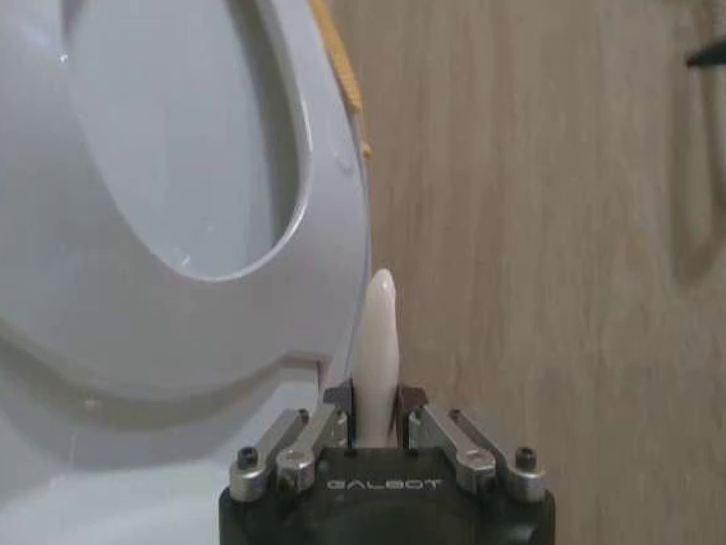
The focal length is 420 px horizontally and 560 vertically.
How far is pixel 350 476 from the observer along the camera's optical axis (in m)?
0.12

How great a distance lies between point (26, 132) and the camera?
0.680ft

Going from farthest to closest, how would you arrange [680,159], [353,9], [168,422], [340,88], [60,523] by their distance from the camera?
[353,9]
[680,159]
[340,88]
[168,422]
[60,523]

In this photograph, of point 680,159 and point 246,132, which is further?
point 680,159

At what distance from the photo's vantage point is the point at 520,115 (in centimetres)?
67.5

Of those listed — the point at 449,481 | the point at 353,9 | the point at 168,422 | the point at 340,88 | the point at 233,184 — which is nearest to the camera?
the point at 449,481

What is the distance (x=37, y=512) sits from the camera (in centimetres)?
23.2

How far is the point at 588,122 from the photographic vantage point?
0.61 meters

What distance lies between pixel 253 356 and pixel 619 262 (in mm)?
494

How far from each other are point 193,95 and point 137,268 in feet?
0.56

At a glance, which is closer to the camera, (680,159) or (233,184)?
(233,184)

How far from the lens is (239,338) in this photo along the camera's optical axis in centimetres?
32.3

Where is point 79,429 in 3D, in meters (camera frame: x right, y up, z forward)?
(-0.183, -0.076, 0.260)

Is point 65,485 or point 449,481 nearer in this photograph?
point 449,481

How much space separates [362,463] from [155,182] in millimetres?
281

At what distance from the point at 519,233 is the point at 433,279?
15.4 centimetres

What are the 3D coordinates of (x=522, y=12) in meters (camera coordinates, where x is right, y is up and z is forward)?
(0.270, 0.334, 0.701)

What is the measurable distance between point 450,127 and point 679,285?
395 mm

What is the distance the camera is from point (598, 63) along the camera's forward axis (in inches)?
24.23

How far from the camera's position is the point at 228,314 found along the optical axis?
31.1 centimetres

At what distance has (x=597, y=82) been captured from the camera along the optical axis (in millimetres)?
612

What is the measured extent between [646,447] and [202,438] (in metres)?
0.52

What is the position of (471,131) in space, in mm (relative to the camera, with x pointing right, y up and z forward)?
(187, 187, 723)
